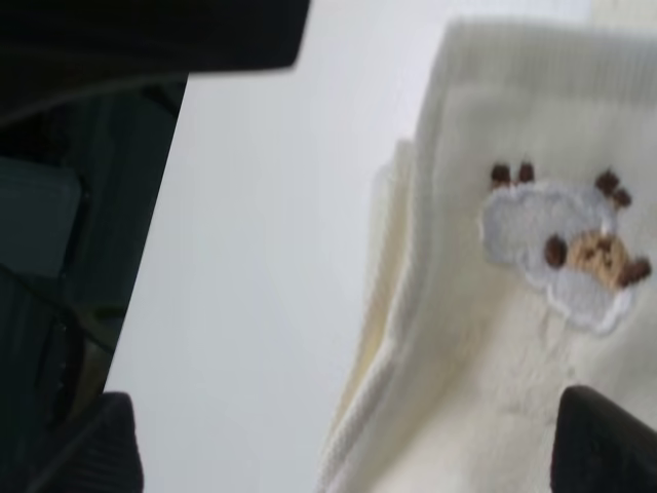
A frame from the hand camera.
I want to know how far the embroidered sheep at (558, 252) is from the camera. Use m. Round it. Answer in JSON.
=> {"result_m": 0.14}
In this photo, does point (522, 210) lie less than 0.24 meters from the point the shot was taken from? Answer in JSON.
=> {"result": true}
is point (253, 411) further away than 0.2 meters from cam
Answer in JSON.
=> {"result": true}
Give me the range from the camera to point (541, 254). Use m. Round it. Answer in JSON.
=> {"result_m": 0.14}
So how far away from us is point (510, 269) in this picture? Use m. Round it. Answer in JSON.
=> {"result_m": 0.15}
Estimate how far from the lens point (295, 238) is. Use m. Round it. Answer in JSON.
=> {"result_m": 0.30}
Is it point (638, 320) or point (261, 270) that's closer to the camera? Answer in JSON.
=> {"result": "point (638, 320)"}
